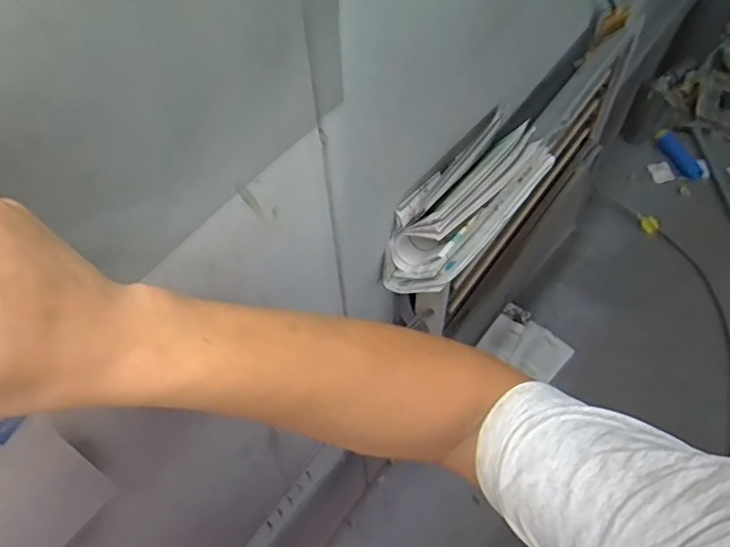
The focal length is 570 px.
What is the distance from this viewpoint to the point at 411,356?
1.118 feet

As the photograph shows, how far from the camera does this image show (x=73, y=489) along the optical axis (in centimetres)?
46.8

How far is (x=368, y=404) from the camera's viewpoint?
0.322 meters

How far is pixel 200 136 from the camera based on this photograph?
398 millimetres

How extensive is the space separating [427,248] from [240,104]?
0.446 metres

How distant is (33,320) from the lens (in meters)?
0.210

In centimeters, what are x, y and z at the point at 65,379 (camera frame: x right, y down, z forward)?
(-12.0, 4.3, 22.2)

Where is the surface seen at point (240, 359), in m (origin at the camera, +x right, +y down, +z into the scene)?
(-0.060, 0.042, 0.274)

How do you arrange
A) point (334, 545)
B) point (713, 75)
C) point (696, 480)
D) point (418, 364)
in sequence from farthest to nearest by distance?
point (713, 75) → point (334, 545) → point (418, 364) → point (696, 480)

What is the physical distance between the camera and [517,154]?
0.831 metres

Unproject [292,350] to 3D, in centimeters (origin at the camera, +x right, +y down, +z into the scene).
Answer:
(-3.8, 4.0, 29.7)

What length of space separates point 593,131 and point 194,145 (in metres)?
1.113

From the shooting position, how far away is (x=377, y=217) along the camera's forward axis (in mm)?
732

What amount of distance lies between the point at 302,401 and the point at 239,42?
246mm

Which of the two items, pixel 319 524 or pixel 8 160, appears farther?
pixel 319 524

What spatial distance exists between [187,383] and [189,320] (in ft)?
0.098

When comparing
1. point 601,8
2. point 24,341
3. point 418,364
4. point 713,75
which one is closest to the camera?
point 24,341

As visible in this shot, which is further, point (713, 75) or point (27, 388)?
point (713, 75)

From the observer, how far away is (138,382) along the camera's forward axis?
0.804 feet

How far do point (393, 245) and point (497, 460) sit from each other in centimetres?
48.1

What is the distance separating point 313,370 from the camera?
29.9 cm

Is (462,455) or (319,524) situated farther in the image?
(319,524)

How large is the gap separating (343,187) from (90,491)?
1.219 ft
